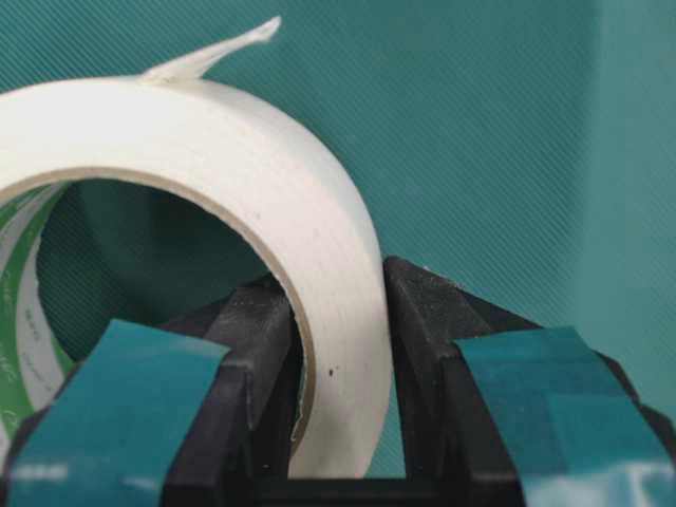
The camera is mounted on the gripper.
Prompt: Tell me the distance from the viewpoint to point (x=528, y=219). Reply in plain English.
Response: Relative to the camera, point (x=528, y=219) sits at a depth of 172mm.

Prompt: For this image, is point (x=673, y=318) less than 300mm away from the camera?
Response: Yes.

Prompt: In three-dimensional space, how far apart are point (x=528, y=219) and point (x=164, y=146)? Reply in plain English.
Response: Taking depth into account, point (x=528, y=219) and point (x=164, y=146) are 99mm apart.

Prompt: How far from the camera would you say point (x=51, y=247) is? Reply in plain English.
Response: The picture puts point (x=51, y=247) at a depth of 169mm.

